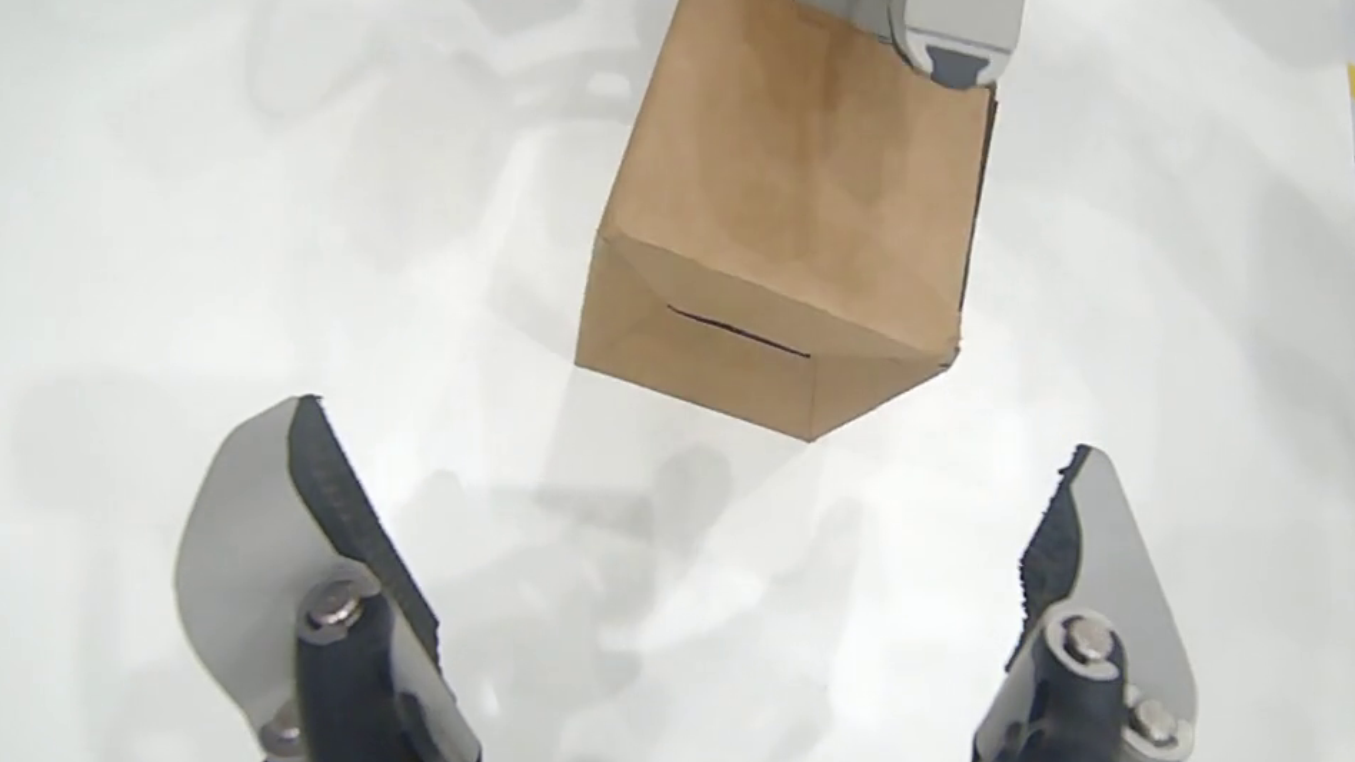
depth reading for the cardboard @ (786, 228) (centimetres) ... 14.1
width (the cardboard @ (786, 228)) (centimetres) ... 7.7
